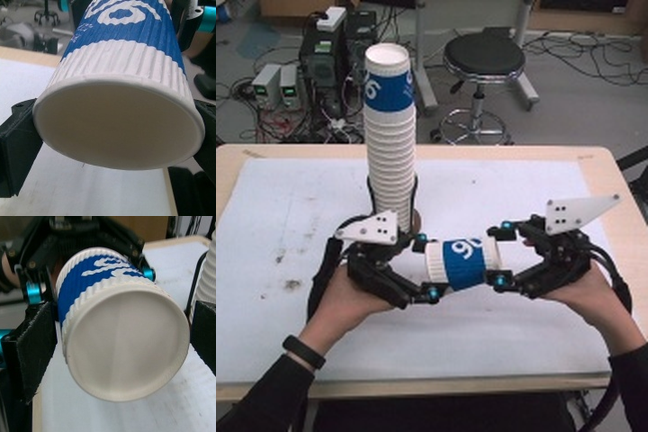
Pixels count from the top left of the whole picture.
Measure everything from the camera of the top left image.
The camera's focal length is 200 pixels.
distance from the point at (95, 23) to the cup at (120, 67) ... 4.0 cm
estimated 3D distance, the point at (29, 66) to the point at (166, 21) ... 42.8 cm
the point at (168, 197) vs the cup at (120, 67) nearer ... The cup at (120, 67)
